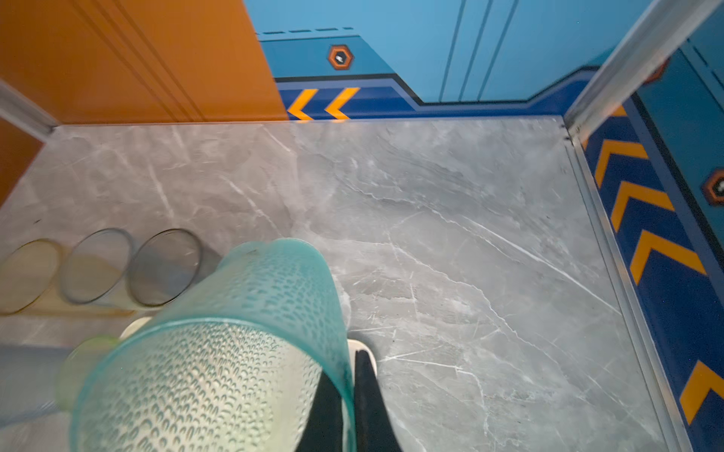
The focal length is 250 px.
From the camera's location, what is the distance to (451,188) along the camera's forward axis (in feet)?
1.45

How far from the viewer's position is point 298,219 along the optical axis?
17.58 inches

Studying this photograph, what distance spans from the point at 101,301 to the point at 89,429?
0.929 feet

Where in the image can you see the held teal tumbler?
(242, 333)

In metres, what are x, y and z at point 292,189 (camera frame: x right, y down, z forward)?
(-0.113, -0.051, 0.474)

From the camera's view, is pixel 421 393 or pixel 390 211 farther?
pixel 390 211

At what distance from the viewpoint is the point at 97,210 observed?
49.4 cm

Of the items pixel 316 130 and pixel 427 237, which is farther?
pixel 316 130

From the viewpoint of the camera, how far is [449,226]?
1.364 ft

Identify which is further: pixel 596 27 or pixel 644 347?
pixel 596 27

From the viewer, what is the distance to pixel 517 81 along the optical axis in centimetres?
46.0

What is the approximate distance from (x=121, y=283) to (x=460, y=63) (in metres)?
0.56

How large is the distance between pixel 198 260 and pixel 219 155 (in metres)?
0.31

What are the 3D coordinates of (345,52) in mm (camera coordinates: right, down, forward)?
(-13, -267, 437)

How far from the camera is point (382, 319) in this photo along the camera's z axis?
1.201 feet

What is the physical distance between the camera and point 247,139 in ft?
1.76

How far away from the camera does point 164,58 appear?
0.47m

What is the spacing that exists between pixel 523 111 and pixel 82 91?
0.93 m
